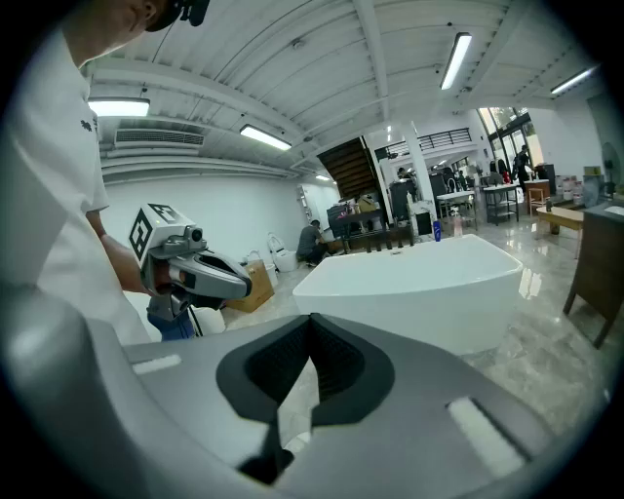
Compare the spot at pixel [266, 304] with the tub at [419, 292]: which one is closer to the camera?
the tub at [419, 292]
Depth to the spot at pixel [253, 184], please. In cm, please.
348.7 centimeters
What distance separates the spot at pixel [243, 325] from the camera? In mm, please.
1803 millimeters
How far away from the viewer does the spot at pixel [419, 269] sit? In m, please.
1.165 meters
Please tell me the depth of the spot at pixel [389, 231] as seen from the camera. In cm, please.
320.5 centimeters
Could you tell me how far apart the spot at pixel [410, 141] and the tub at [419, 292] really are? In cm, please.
347.7 centimeters
